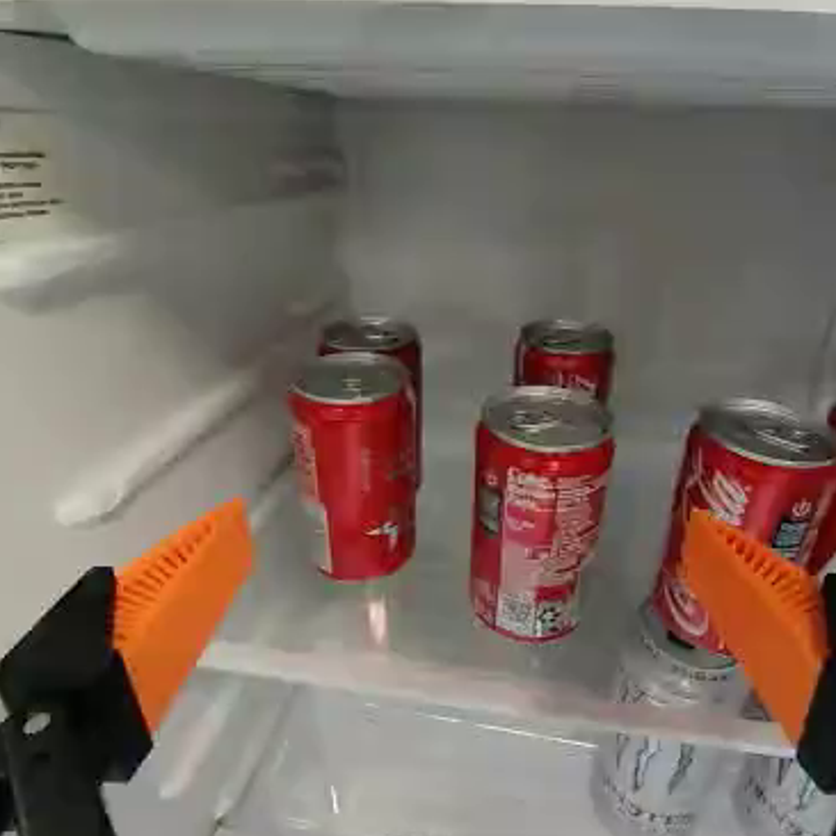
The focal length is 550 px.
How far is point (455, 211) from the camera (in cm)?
39.7
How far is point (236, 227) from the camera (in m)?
0.278
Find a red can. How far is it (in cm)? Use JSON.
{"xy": [540, 519], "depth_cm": 21.3}
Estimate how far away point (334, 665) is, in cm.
23.4
